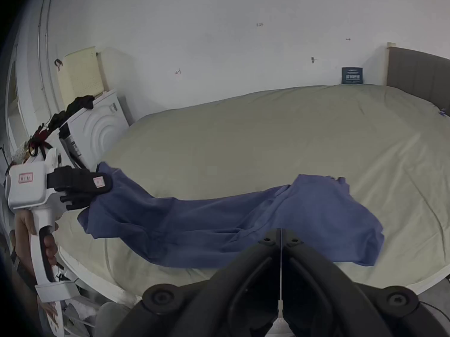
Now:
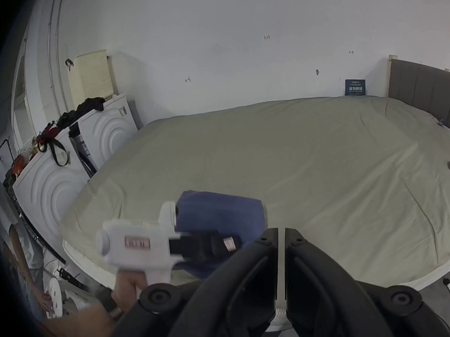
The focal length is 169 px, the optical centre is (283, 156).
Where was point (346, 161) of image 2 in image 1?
[346, 152]
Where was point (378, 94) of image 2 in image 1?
[376, 83]
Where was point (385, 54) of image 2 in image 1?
[383, 41]
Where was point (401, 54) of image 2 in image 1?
[400, 42]
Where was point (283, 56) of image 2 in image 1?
[277, 44]
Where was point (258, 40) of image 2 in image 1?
[250, 28]
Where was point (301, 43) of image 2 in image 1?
[295, 31]
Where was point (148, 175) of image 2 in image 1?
[136, 174]
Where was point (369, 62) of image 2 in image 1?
[366, 49]
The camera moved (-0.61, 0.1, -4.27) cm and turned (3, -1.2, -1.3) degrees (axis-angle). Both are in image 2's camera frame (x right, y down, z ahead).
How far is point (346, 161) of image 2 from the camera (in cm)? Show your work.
Same point in image 1: (346, 152)
Lens distortion: small
Corrected for the turn = (346, 152) rotated by (-3, 1.2, 1.3) degrees = (350, 162)
Disparity in x = 350 - 346 = 4 px, too small to triangulate
Depth by eye ≈ 50.3 cm
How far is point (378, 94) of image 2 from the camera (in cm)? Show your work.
Same point in image 1: (376, 83)
Lens distortion: too large to triangulate
Depth by eye ≈ 122.0 cm
